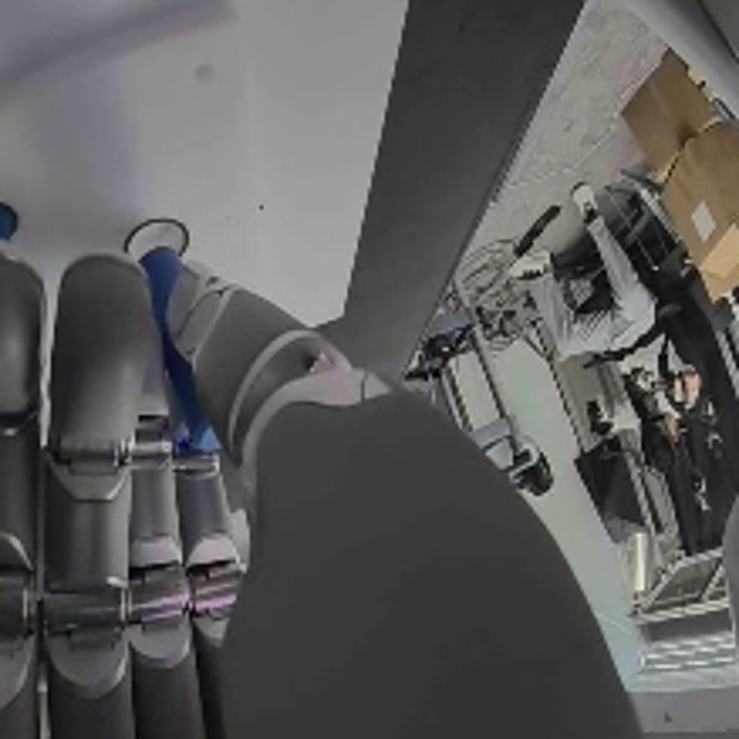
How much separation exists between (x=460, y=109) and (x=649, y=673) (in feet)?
12.559

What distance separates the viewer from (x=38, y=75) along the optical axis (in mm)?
77

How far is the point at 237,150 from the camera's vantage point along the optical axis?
127 mm

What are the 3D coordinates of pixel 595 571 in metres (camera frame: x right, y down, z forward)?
(1.807, 1.162, 3.209)

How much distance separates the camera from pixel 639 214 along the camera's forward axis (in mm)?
2516

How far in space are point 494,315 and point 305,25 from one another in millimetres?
3097

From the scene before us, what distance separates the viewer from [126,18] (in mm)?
81

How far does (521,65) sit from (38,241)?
0.557 ft

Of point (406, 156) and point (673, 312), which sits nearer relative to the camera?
point (406, 156)

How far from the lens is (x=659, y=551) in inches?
113.78

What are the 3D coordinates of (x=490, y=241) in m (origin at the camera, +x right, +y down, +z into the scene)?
(0.626, -0.536, 2.333)

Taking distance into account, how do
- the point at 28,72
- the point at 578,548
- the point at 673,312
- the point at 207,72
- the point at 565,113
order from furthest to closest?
the point at 578,548, the point at 673,312, the point at 565,113, the point at 207,72, the point at 28,72

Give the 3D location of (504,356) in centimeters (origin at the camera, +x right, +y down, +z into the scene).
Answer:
(104.2, -10.5, 351.1)

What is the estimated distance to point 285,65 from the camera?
114mm

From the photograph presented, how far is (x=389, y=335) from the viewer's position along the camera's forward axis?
0.319m

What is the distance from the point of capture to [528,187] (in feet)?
6.880

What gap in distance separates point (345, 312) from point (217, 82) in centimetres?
15.8

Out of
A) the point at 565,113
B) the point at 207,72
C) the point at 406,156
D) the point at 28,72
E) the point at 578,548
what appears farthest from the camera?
the point at 578,548

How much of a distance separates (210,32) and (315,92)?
38mm

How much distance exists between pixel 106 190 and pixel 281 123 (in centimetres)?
5.2

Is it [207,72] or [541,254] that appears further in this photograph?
[541,254]

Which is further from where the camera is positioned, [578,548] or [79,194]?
[578,548]

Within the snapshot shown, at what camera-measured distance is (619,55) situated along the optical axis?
5.087ft
